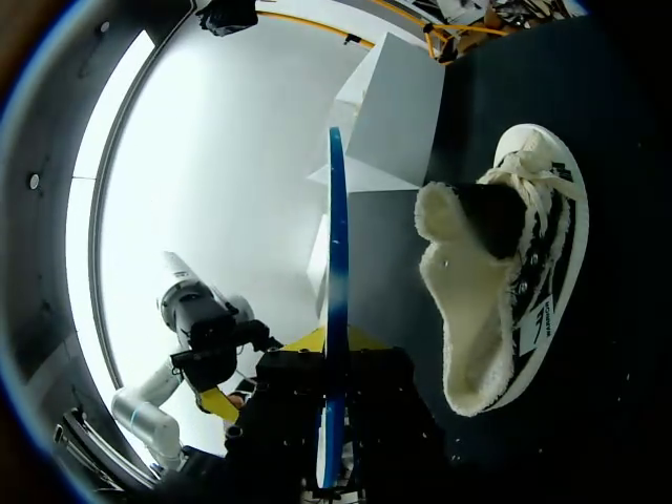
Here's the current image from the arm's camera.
How much distance separates the camera from the spot at (207,92)?
1.09 m
From where the camera sits, does the spot at (205,134) lie nearer than the spot at (364,88)? Write 1 for yes and 0 for no.
0
For the spot at (284,82) and the spot at (181,410), which is farther from the camera?
The spot at (181,410)
Can you tell how far the spot at (267,243) is from the camera?
1.47 m
Please determine how far apart the spot at (284,82) and the spot at (207,92) are.
0.57 m
Range to the spot at (194,238)?
1.31 m
